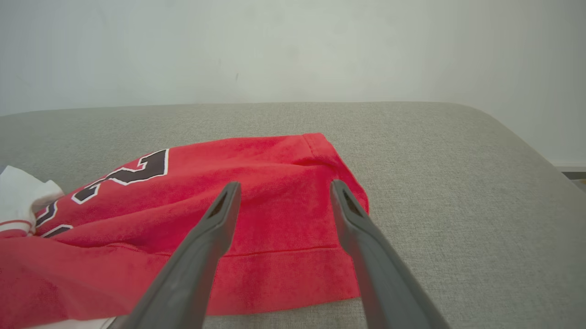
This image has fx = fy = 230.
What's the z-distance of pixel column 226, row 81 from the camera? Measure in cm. Around 53.6cm.
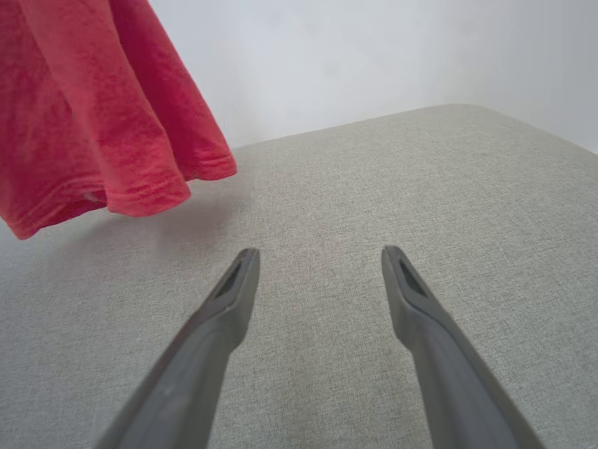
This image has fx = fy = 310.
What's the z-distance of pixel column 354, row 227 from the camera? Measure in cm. Around 25.5cm.
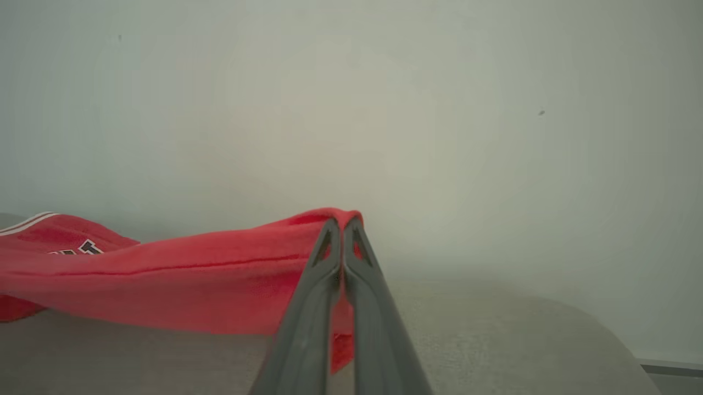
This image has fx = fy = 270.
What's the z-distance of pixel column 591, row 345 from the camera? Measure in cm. Around 29.2cm.
